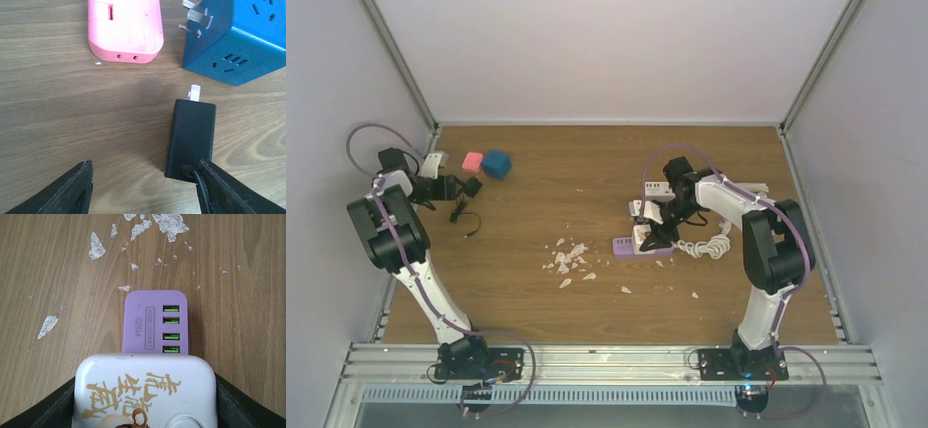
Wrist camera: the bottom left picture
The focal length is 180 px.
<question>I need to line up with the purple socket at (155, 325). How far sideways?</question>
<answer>About 9 mm to the right.</answer>
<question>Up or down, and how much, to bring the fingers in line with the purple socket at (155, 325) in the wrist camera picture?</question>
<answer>Roughly 10 mm up.</answer>
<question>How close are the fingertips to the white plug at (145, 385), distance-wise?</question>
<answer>30 mm in a straight line.</answer>
